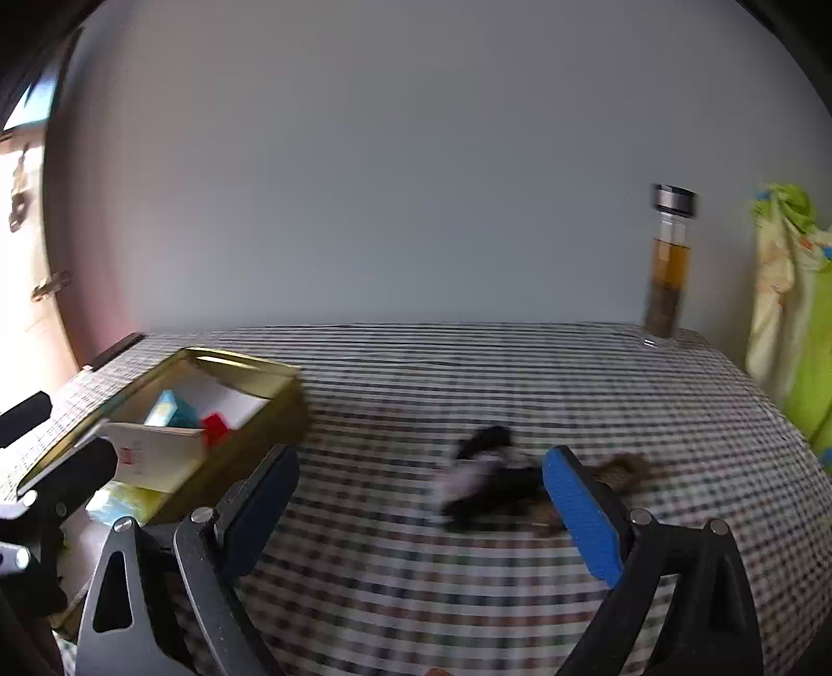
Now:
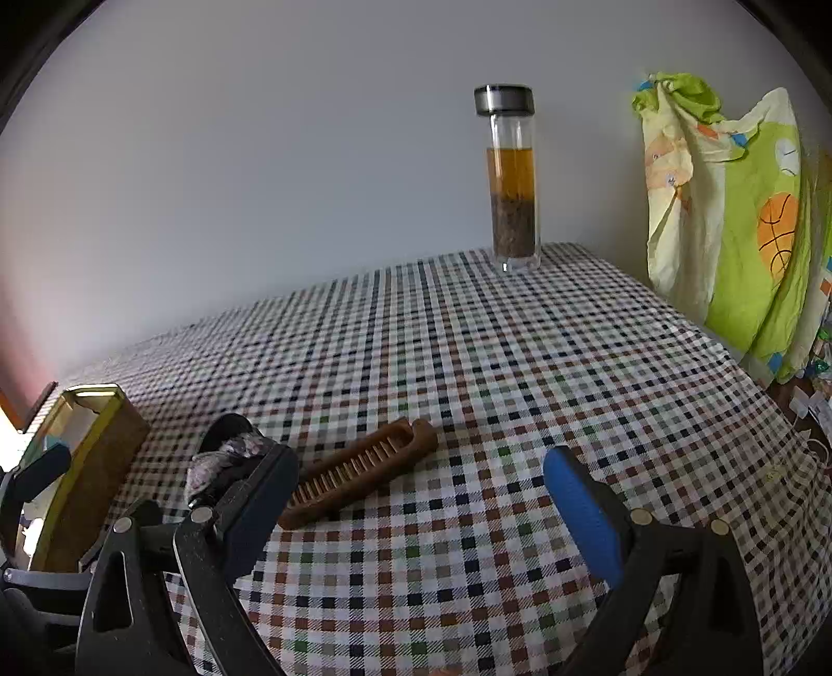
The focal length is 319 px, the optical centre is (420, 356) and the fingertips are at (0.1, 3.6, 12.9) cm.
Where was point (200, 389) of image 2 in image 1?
[384, 393]
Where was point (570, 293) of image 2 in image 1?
[700, 374]
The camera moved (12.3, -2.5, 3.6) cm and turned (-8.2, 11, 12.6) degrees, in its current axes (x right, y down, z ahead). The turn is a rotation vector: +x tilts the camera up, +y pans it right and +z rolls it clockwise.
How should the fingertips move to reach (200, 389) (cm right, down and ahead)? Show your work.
Match in image 1: (384, 393)
Lens distortion: too large to triangulate
Depth by eye ≈ 24.8 cm
Right of the camera ≈ -20.8 cm
Down from the camera ≈ 3.1 cm
From the fingertips = (right, down, depth) − fingertips = (-20.8, 3.1, 24.8) − (0.1, 3.6, 12.9) = (-20.9, -0.5, 11.9) cm
Between the fingers? no
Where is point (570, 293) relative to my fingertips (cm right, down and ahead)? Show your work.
Match in image 1: (700, 374)
Lens distortion: too large to triangulate
Depth by eye ≈ 29.2 cm
Right of the camera ≈ 15.2 cm
Down from the camera ≈ -6.4 cm
From the fingertips = (right, down, depth) − fingertips = (15.2, -6.4, 29.2) − (0.1, 3.6, 12.9) = (15.1, -10.0, 16.3) cm
Between the fingers? no
